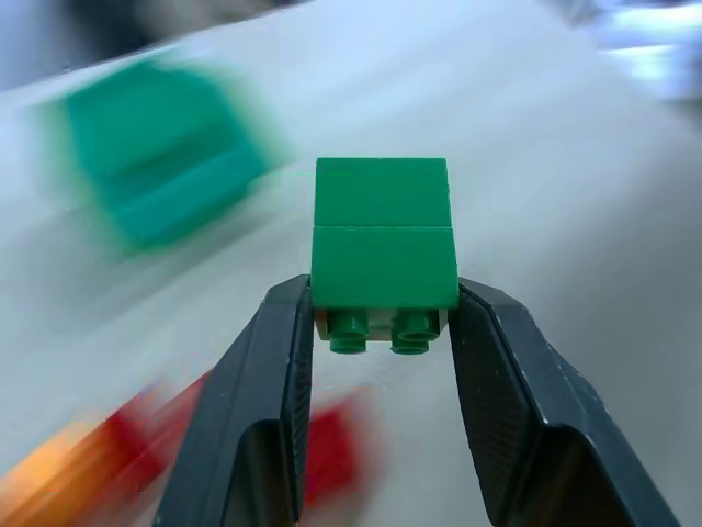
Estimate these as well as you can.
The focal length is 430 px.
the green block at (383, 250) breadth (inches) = 1.2
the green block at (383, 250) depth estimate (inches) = 3.6
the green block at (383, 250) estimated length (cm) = 4.2
